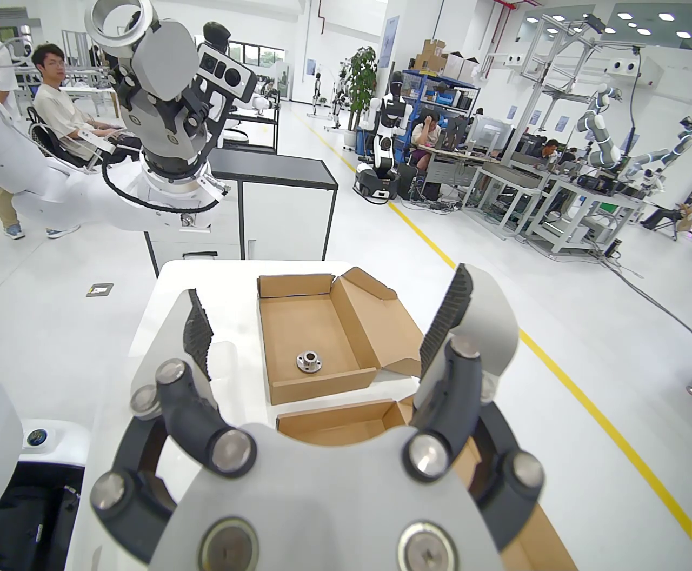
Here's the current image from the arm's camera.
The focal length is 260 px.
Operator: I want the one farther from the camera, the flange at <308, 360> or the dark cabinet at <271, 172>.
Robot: The dark cabinet.
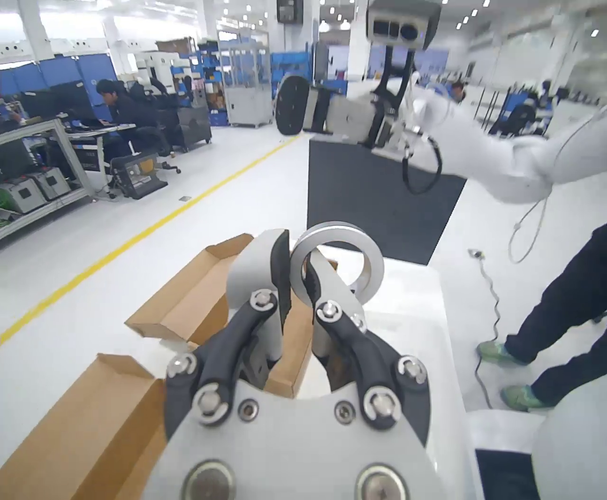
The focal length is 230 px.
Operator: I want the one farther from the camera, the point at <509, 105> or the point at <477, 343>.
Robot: The point at <509, 105>.
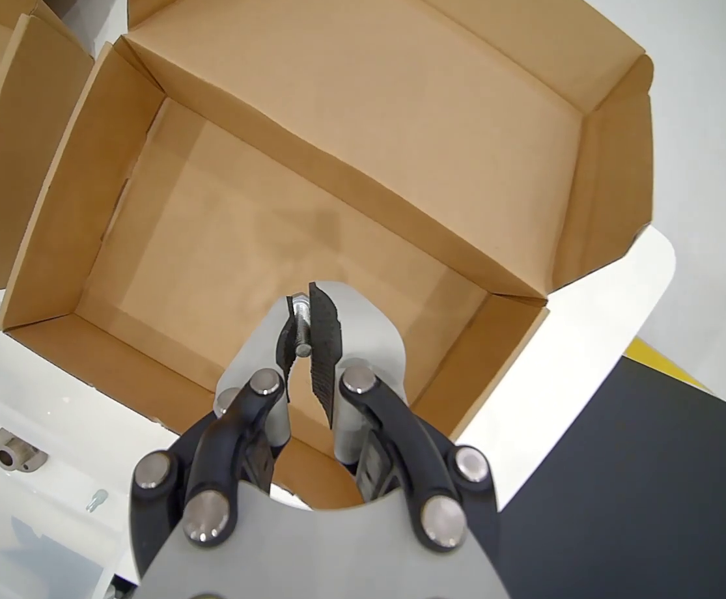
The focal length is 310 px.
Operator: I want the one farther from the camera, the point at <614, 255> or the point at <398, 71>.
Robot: The point at <398, 71>.
